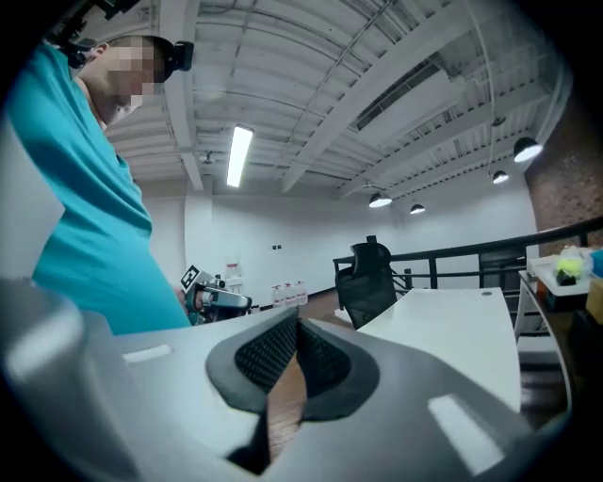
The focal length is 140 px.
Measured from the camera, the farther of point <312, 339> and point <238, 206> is point <238, 206>.
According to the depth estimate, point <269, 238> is 3.59 m from the camera.
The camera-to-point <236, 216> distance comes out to 3.34 m.
